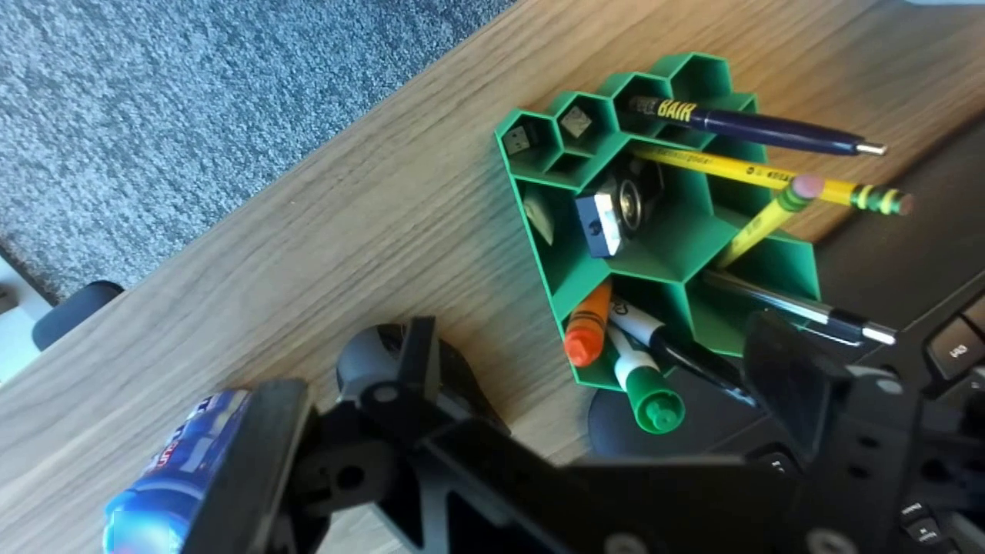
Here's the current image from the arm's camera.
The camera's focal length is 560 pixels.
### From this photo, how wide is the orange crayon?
14 mm

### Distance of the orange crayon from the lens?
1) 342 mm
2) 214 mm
2

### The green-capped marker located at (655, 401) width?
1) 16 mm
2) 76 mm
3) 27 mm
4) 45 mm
1

